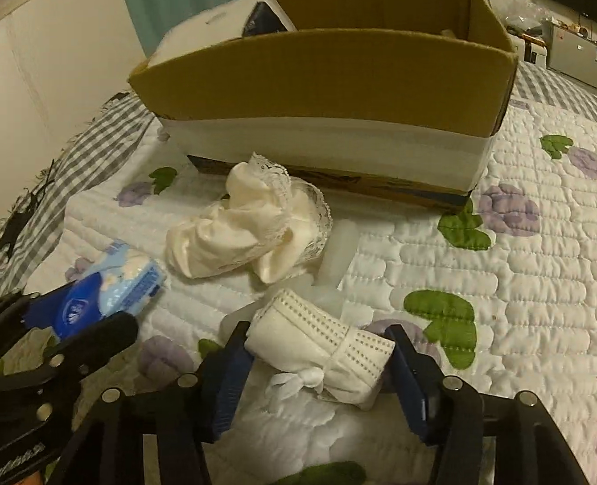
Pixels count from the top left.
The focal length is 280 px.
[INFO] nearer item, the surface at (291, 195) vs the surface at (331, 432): surface at (331, 432)
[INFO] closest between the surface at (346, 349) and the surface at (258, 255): surface at (346, 349)
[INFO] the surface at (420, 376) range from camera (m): 0.08
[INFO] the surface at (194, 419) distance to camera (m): 0.06
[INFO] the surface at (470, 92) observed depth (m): 0.08
